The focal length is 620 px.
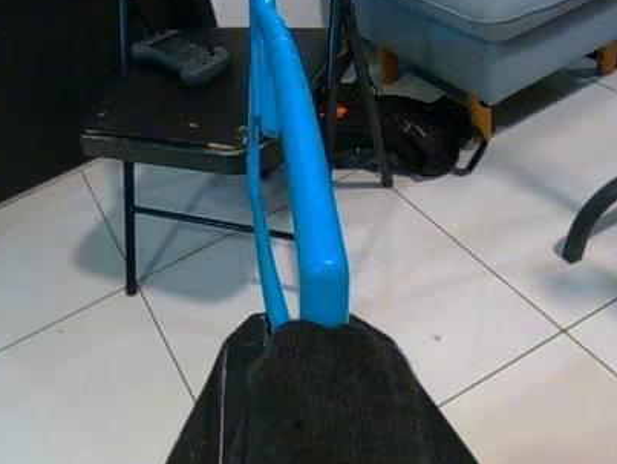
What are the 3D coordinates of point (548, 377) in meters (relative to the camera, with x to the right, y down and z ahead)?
(0.359, 0.219, 0.961)

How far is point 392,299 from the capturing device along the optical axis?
1.102 meters

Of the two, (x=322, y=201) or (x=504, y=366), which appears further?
(x=504, y=366)

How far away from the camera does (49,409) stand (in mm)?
1036

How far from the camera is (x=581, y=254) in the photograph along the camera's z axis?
1.084 metres

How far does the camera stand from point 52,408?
103.5 cm

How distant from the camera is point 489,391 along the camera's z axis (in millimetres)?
958

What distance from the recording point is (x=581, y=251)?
107.8 centimetres

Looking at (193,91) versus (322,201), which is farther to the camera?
(193,91)

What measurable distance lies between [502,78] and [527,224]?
0.889ft

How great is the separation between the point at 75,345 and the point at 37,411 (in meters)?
0.140

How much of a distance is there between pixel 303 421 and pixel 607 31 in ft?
4.540

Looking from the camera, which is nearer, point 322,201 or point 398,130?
point 322,201

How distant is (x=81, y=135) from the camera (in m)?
0.929

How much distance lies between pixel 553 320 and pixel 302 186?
3.373 ft

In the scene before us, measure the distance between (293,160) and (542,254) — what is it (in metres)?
1.112

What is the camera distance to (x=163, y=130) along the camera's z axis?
89.9 cm

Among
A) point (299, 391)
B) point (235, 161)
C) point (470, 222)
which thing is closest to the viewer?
point (299, 391)

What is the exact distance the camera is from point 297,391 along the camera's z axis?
67 millimetres

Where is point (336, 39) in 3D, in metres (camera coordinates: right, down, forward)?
(0.038, -0.286, 0.934)

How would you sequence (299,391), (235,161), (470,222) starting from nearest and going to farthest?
1. (299,391)
2. (235,161)
3. (470,222)

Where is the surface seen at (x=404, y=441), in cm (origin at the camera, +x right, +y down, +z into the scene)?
(1.0, 2.2, 6.5)

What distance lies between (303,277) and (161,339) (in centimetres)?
108.4
